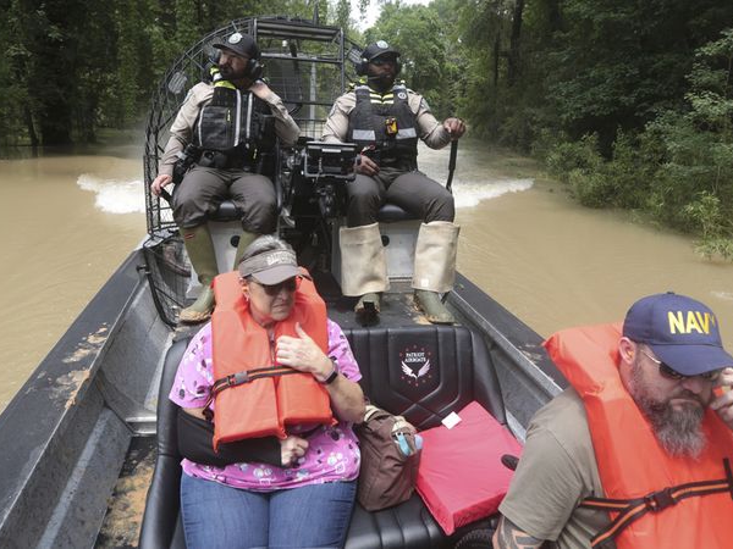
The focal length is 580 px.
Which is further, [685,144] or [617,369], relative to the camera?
[685,144]

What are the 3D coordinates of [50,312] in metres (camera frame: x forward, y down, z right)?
(5.62, 0.38, -3.10)

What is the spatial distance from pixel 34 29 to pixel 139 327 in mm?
14729

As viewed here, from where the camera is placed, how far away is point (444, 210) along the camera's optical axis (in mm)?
3521

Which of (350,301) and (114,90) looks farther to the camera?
(114,90)

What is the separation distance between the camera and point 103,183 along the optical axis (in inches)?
464

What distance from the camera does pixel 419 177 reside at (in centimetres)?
375

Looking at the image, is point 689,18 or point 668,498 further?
point 689,18

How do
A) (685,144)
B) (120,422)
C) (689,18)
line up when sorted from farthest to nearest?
(689,18)
(685,144)
(120,422)

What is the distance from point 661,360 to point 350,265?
7.17ft

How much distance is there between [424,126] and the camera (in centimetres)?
401

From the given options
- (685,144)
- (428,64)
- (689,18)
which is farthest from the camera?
(428,64)

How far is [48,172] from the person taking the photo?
12.8m

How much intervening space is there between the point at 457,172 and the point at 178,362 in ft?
46.7

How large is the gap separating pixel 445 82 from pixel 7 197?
36130mm

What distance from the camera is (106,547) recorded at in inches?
76.6

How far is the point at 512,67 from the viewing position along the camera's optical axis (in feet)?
72.8

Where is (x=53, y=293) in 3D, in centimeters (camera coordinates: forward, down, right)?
(608, 20, -332)

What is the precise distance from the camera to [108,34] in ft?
53.4

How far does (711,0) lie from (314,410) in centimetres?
1144

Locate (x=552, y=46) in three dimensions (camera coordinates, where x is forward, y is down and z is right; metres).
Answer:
(19.21, -7.56, 6.18)

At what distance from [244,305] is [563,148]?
11675mm

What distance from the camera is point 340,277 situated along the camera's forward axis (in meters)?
3.81
